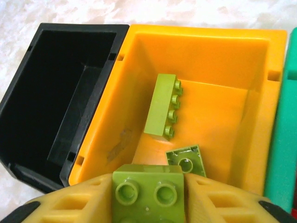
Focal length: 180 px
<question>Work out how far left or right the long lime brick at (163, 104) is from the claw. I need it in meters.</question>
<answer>0.014 meters right</answer>
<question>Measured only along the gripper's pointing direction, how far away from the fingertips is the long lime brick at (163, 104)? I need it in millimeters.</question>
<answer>~95 millimeters</answer>
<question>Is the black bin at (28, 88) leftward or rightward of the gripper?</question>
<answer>Left</answer>
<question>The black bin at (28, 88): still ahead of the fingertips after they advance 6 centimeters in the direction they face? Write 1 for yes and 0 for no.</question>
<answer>1</answer>
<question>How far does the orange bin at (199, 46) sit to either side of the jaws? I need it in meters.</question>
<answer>0.041 meters right</answer>
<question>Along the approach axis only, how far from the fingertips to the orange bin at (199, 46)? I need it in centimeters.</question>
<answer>~8.6 centimeters</answer>
